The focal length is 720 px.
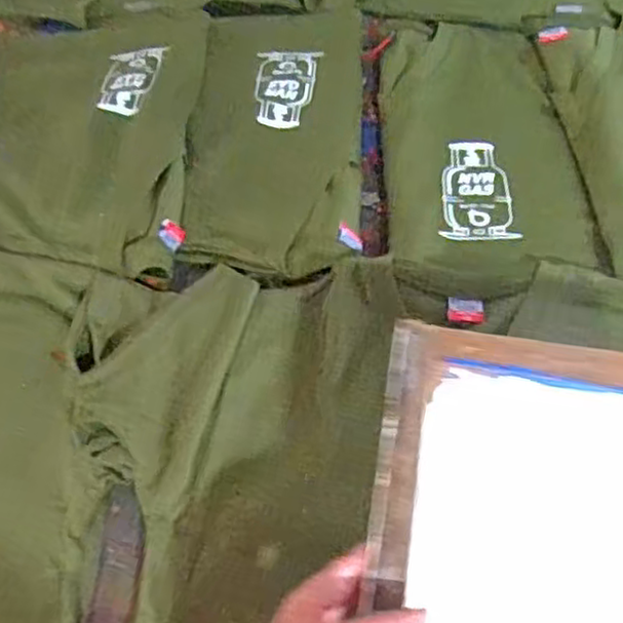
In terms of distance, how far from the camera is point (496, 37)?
0.800 metres

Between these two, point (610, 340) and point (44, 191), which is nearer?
point (610, 340)

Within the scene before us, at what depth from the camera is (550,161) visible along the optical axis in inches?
28.13

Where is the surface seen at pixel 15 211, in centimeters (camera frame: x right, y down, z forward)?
(-27.5, -9.3, 67.3)

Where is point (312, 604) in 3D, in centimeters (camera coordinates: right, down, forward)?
(0.1, 16.2, 40.5)

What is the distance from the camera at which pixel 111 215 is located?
2.182ft

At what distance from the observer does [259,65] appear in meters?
0.806

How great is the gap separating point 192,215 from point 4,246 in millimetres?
174

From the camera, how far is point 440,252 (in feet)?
2.140

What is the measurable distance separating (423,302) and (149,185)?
0.283m

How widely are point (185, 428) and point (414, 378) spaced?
203 mm

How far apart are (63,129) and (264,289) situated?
278 millimetres

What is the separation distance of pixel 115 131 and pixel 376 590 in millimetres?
513

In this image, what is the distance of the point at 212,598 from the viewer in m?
0.502

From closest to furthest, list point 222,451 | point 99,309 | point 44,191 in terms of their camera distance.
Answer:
point 222,451
point 99,309
point 44,191

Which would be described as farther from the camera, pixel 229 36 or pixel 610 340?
pixel 229 36

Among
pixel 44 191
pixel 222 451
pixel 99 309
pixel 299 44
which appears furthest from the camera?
pixel 299 44

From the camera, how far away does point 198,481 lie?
0.544 m

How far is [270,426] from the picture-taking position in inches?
22.38

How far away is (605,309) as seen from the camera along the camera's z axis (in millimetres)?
607

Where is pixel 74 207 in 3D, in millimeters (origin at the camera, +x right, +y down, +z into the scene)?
(-220, -96, 671)

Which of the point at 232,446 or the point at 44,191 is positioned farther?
the point at 44,191

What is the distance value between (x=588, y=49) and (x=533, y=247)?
261mm
